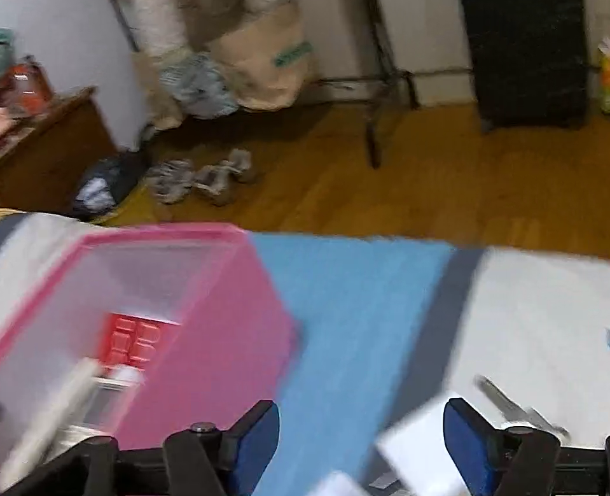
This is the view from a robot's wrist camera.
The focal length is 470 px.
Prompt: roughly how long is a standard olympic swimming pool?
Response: 50 meters

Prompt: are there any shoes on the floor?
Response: yes, there are some shoes on the floor near the bags.

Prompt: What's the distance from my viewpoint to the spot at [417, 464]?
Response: approx. 223 mm

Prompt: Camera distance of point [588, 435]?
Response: approx. 221 mm

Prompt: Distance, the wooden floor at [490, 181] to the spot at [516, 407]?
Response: approx. 1030 mm

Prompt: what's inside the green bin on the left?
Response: the bin is pink, not green; it holds a red item and some white things

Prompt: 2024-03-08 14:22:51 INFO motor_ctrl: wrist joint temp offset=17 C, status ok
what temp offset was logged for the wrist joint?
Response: 17 c

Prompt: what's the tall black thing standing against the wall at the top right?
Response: it looks like a black suitcase.

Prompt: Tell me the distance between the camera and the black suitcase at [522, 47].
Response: approx. 1161 mm

